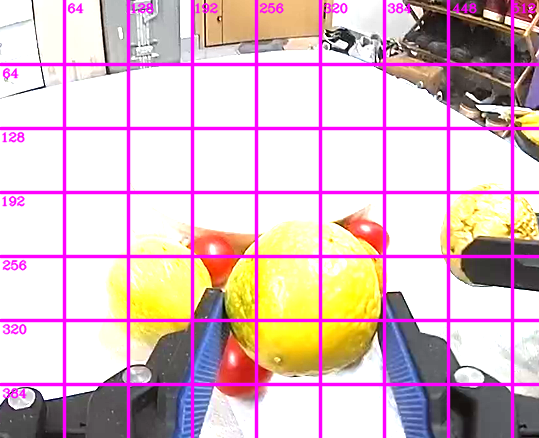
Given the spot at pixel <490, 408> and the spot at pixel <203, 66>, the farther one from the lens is the spot at pixel <203, 66>.
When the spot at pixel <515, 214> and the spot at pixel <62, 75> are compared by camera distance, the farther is the spot at pixel <62, 75>.
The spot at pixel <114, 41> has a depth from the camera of 1.520 metres.
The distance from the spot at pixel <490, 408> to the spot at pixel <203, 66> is 0.573 metres.
